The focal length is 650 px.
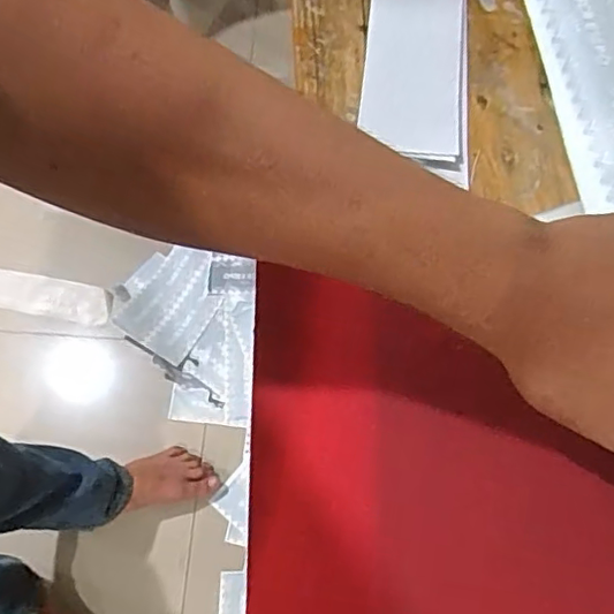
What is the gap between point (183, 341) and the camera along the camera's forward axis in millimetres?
1210

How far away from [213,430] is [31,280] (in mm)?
468

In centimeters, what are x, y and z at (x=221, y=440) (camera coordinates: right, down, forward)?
(-15.2, 24.1, 114.6)

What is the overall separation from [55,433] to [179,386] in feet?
0.794

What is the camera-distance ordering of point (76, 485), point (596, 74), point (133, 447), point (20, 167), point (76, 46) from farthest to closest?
1. point (133, 447)
2. point (76, 485)
3. point (596, 74)
4. point (20, 167)
5. point (76, 46)

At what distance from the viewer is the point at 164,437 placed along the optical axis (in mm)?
1155

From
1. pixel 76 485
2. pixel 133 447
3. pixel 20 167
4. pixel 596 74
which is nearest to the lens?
pixel 20 167

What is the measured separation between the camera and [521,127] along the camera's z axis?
0.506m

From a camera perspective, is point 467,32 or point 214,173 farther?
point 467,32

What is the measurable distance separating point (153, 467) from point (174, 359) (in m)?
0.203

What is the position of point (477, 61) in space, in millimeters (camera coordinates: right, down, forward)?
(137, -195, 539)

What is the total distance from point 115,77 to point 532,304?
17.8 centimetres

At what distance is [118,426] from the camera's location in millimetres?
1177

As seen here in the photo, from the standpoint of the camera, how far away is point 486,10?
558 millimetres

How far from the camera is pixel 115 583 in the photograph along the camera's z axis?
3.464 ft

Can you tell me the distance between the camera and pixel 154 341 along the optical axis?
1.205m

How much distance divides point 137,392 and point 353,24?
32.66 inches

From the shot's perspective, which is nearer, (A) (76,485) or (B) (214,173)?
(B) (214,173)

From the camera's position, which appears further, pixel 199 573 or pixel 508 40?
pixel 199 573

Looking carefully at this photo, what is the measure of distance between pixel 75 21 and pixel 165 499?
3.026 feet

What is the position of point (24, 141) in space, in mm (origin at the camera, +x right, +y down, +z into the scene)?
(-105, -61, 256)

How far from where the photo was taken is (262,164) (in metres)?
0.251

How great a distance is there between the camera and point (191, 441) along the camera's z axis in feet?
3.776
